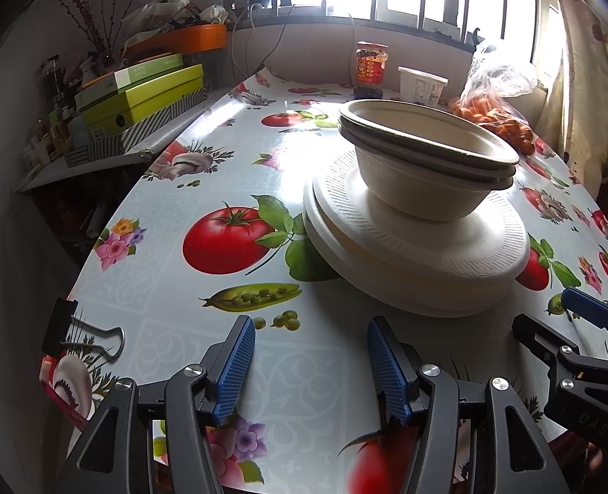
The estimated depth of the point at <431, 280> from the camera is 11.2 cm.
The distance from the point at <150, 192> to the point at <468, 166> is 26.4 cm.
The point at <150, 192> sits 21.6 cm from the camera.
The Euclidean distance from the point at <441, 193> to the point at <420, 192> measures 1.3 cm.
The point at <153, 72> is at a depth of 35.7 cm.
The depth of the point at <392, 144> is 11.3 cm.
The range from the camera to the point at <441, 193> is 12.2 cm.
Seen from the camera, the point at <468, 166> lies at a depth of 10.0 cm.
